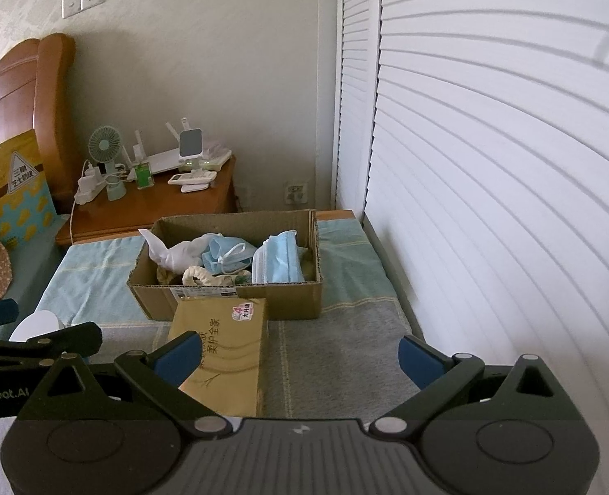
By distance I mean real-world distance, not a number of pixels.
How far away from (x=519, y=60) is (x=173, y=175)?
35.45 inches

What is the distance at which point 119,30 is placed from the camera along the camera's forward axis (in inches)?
25.85

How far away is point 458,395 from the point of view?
2.53 inches

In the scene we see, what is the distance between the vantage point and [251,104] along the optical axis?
90.0cm

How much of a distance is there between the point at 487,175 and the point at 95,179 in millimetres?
972

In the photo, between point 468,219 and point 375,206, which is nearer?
point 468,219

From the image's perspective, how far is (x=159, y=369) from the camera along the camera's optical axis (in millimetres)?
90

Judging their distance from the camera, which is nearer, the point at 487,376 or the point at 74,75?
the point at 487,376

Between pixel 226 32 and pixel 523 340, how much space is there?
1.00 meters

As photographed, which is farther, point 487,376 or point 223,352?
point 223,352

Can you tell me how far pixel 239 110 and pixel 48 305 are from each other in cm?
78.7

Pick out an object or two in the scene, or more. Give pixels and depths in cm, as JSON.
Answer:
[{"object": "box", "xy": [229, 303], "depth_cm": 30.3}]

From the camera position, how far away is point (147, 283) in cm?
35.6

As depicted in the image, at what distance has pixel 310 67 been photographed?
2.778 ft

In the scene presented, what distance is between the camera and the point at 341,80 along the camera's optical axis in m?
0.81

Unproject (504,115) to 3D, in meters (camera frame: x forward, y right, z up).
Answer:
(0.180, 0.150, 0.102)

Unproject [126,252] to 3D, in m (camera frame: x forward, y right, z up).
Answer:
(0.473, -0.312, -0.005)

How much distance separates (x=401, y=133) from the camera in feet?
1.24
